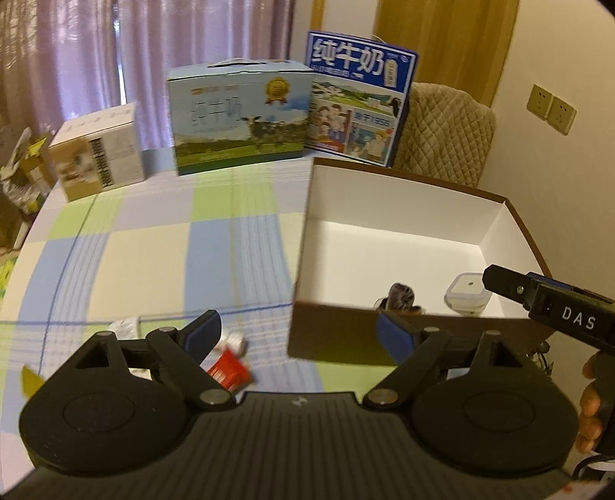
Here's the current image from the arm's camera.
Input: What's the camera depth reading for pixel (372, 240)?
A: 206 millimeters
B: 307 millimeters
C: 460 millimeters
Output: C: 460 millimeters
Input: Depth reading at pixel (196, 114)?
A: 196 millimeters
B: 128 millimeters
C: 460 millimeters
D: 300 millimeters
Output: C: 460 millimeters
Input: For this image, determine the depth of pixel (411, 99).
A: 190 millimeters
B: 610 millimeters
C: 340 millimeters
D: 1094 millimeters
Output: B: 610 millimeters
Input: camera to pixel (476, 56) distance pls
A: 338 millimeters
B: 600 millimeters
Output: B: 600 millimeters
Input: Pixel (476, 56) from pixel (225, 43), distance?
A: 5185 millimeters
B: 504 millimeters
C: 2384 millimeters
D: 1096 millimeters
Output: D: 1096 millimeters
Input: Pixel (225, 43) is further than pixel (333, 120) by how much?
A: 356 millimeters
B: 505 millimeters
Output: B: 505 millimeters
